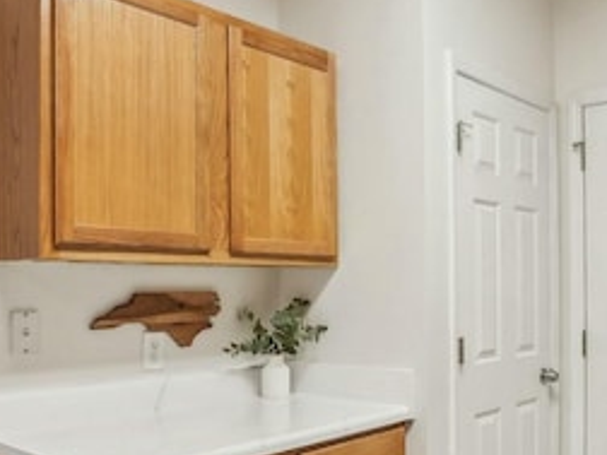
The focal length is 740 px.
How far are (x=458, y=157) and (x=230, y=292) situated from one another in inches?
37.7

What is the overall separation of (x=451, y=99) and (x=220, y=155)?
82 centimetres

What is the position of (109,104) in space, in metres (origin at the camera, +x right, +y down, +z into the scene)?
(-0.51, -0.32, 2.08)

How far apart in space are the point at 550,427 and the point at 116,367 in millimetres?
1781

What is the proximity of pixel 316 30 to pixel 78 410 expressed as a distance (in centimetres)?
157

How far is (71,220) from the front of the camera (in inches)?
77.8

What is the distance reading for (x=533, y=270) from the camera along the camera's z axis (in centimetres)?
294

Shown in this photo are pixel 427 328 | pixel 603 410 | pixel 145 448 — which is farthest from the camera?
pixel 603 410

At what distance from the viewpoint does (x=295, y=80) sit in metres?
2.57

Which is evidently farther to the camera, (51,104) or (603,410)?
(603,410)

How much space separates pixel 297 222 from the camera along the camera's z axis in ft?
8.27

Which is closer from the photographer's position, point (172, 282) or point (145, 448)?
point (145, 448)

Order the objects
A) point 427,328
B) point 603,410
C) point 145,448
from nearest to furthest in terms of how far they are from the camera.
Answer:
1. point 145,448
2. point 427,328
3. point 603,410

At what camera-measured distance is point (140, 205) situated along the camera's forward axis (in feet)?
6.96

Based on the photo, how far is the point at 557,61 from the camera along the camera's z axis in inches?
125

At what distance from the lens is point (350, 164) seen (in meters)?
2.68

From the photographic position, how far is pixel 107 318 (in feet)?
7.79

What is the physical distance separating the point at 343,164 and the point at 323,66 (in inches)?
13.9

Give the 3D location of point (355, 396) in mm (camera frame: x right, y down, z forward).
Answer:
(190, 599, 2586)

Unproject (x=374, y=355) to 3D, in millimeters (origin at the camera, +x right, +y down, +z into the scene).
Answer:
(254, 446, 2542)

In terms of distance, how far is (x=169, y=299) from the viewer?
2523 mm

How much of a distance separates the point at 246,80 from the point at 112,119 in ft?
1.67
